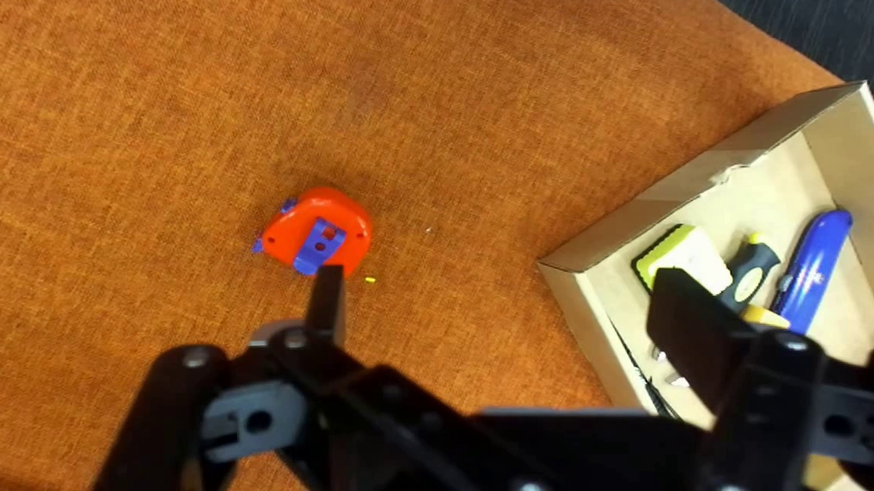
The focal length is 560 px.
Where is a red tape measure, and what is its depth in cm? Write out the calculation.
Pixel: (346, 230)
Opposite edges: (281, 209), (361, 259)
Apparent span = √((361 - 281)² + (259 - 209)²) = 94 px
Real span ≈ 5.6 cm
Distance from the camera = focal length × real span / apparent span = 560 × 5.6 / 94 = 33.4 cm
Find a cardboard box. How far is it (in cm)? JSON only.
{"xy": [589, 323], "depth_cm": 36.3}
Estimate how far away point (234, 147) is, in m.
0.35
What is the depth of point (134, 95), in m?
0.34
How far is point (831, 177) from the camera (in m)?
0.44
